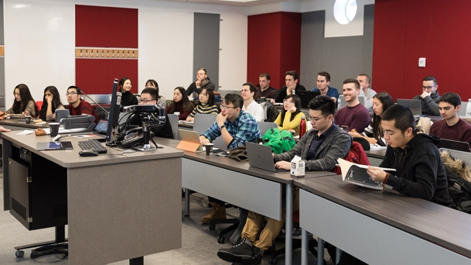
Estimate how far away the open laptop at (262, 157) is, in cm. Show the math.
Edges: (247, 160), (275, 160)
Physical span ≈ 20.7 cm
Span in pixels = 275 - 247 = 28 px
Focal length ≈ 530 px
Depth = focal length * physical span / span in pixels = 530 * 20.7 / 28 = 391.8 cm
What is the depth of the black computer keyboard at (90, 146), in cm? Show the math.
Edges: (78, 142), (107, 149)
Physical span ≈ 18.8 cm
Span in pixels = sqrt((107 - 78)^2 + (149 - 142)^2) = 30 px
Depth = focal length * physical span / span in pixels = 530 * 18.8 / 30 = 332.1 cm
